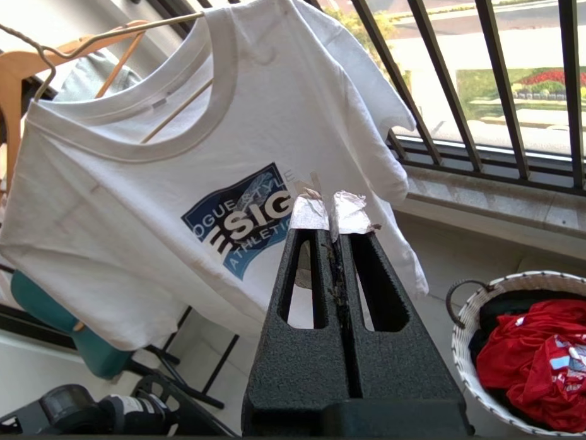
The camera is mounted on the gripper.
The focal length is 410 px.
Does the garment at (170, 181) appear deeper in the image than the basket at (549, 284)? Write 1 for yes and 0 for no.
0
